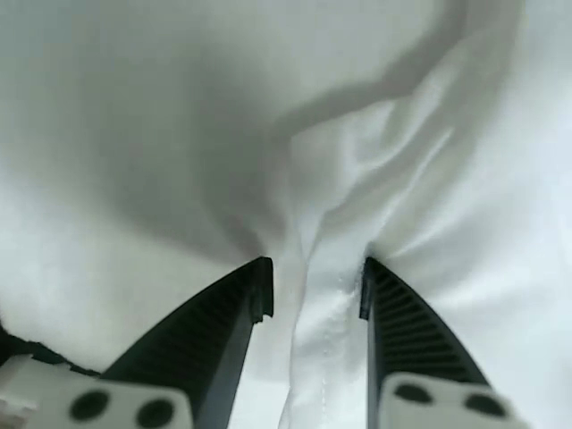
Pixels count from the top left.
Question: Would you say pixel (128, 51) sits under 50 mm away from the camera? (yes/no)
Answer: No

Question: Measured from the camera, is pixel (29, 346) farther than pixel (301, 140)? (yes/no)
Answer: Yes

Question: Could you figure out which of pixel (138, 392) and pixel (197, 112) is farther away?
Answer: Pixel (197, 112)

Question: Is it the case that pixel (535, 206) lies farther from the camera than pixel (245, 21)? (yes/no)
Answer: Yes

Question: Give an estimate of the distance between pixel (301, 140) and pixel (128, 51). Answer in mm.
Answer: Around 48 mm

